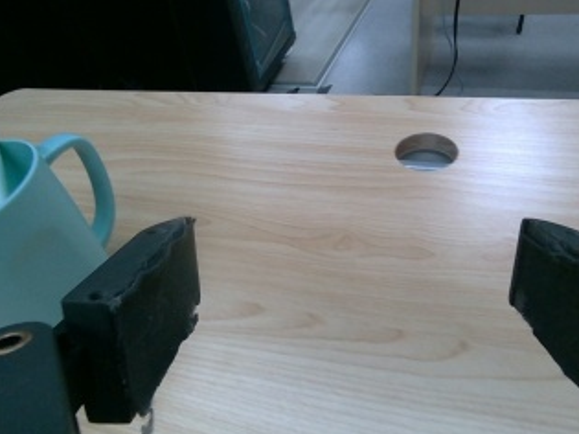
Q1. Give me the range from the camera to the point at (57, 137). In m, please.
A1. approx. 0.254 metres

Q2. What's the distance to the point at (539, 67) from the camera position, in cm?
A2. approx. 153.3 centimetres

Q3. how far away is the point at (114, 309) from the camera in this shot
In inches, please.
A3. approx. 2.5 inches

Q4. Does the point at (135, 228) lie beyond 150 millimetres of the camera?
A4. yes

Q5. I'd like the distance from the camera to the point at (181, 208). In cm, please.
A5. approx. 32.3 centimetres

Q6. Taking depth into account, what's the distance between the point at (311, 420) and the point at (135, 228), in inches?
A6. approx. 7.9 inches

